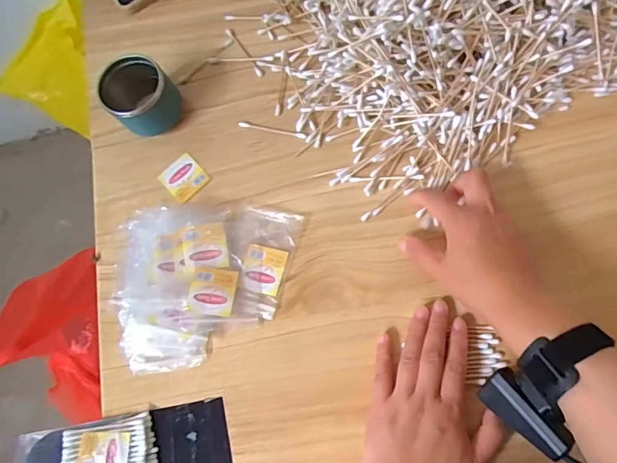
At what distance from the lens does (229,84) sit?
50.4 cm

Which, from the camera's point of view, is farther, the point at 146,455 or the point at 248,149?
the point at 248,149

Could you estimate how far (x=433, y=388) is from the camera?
0.348 m

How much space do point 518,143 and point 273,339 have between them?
294 mm

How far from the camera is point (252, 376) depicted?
0.410 m

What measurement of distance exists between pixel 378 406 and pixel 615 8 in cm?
43.9

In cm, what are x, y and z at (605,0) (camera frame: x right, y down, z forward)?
(29.3, -22.7, 42.3)

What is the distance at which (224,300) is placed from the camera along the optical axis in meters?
0.422

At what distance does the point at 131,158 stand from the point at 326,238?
0.740ft

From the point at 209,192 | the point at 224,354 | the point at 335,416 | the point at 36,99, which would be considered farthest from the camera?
the point at 36,99

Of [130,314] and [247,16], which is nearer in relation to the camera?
[130,314]

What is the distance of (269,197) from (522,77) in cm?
26.6

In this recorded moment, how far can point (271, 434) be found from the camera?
39.2 centimetres

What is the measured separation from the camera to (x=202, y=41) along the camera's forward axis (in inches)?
20.66

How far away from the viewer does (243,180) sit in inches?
18.29

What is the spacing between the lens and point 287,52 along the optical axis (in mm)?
494

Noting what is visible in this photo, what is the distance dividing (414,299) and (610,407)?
0.180 meters

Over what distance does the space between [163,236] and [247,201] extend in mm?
83

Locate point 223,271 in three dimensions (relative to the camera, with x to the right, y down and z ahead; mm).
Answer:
(-76, 38, 434)

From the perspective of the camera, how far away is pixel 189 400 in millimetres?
416

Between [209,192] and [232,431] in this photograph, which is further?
[209,192]

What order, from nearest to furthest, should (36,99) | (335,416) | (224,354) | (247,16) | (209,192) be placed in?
1. (335,416)
2. (224,354)
3. (209,192)
4. (247,16)
5. (36,99)

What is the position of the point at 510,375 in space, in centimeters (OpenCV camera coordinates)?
(14.9, 10.6, 31.4)
